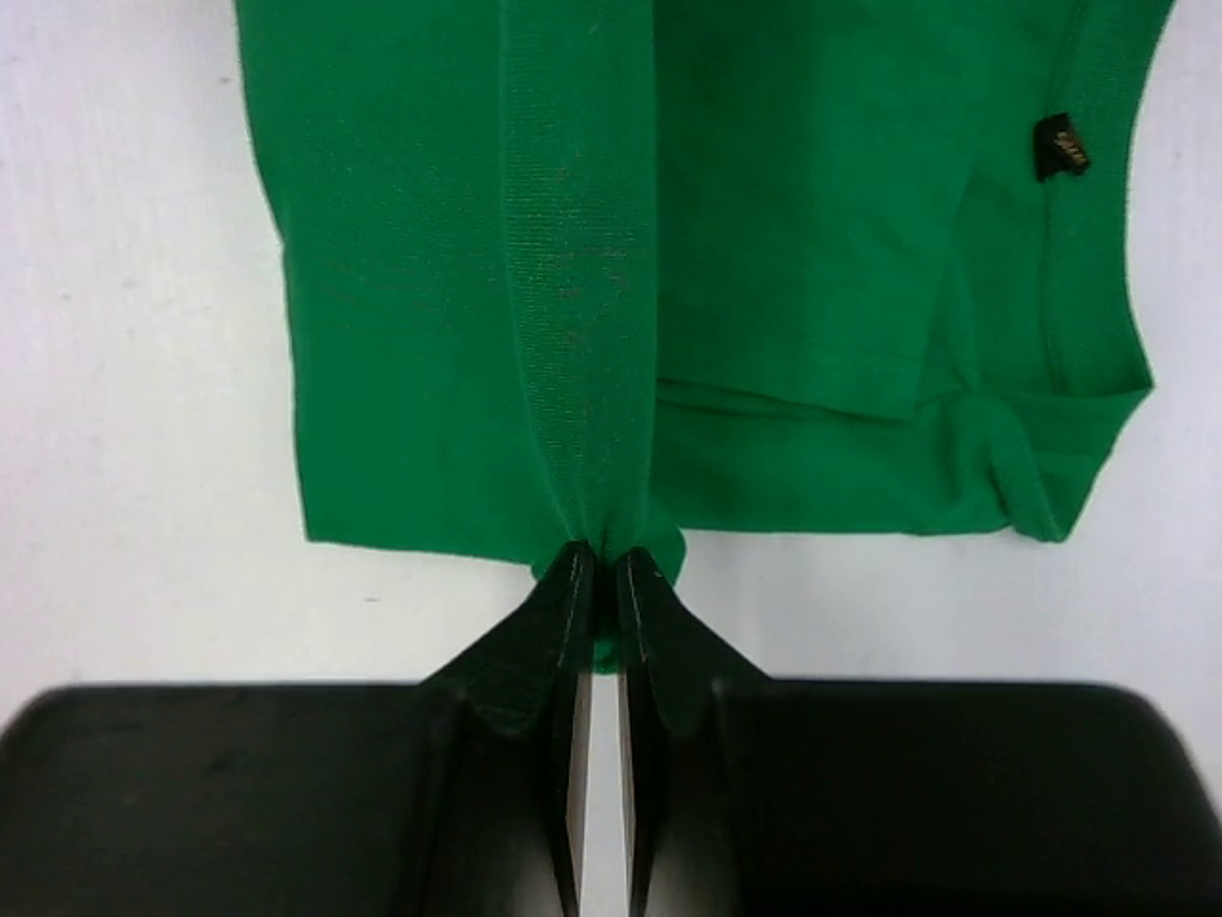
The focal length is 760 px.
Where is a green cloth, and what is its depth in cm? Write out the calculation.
Pixel: (694, 310)
Opposite edges: (287, 287), (1125, 287)
Apparent span = 1125 - 287 = 838 px
Physical span: about 26.5 cm
Depth = focal length * physical span / apparent span = 760 * 26.5 / 838 = 24.0 cm
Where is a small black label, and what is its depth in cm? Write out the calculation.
Pixel: (1058, 144)
Opposite edges: (1056, 115), (1064, 170)
Apparent span = sqrt((1064 - 1056)^2 + (170 - 115)^2) = 56 px
Physical span: about 1.6 cm
Depth = focal length * physical span / apparent span = 760 * 1.6 / 56 = 21.7 cm
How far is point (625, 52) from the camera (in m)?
0.160
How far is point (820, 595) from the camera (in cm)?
26.0
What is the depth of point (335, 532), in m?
0.269
